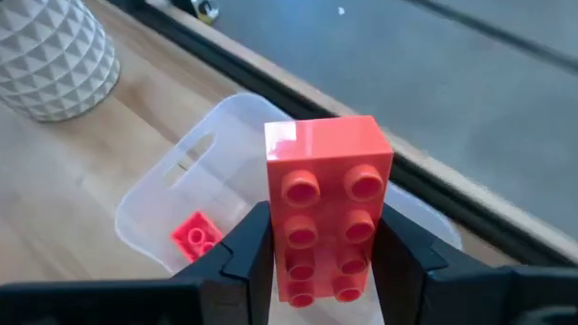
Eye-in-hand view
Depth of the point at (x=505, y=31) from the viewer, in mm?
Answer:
About 1439 millimetres
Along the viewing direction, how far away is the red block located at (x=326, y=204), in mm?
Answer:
About 84 millimetres
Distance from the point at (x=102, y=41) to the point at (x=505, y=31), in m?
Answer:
About 1.713 metres
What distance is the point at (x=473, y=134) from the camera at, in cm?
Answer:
About 122.3 centimetres
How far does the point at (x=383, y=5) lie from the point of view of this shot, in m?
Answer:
About 1.564 metres
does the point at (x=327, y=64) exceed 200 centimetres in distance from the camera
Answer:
No
